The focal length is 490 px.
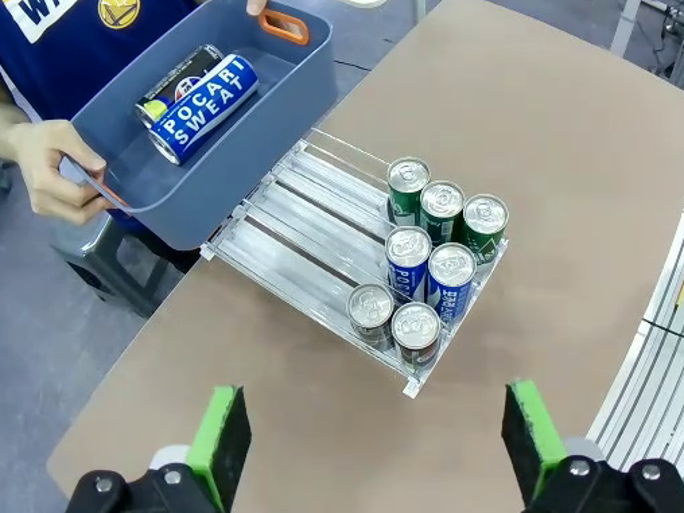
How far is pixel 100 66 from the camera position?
559 mm

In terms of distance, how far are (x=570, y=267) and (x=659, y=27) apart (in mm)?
2216

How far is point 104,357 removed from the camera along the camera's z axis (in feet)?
5.352

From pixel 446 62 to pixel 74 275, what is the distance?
66.04 inches

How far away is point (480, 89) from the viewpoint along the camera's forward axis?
786mm

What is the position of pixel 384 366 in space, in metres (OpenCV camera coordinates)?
(0.054, 0.143, 0.615)

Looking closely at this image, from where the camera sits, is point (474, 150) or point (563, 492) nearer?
point (563, 492)

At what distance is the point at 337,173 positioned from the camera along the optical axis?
74.5 centimetres

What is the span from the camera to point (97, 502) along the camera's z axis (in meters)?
0.081

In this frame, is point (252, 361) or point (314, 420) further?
point (252, 361)

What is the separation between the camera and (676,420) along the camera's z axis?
0.623 metres

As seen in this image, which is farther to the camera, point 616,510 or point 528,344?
point 528,344

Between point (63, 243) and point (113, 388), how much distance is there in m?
0.927

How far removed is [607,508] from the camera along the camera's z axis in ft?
0.280

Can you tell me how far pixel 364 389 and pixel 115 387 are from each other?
0.371 meters

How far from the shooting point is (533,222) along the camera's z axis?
0.666 meters

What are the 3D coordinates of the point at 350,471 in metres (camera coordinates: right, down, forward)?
(0.008, 0.268, 0.564)
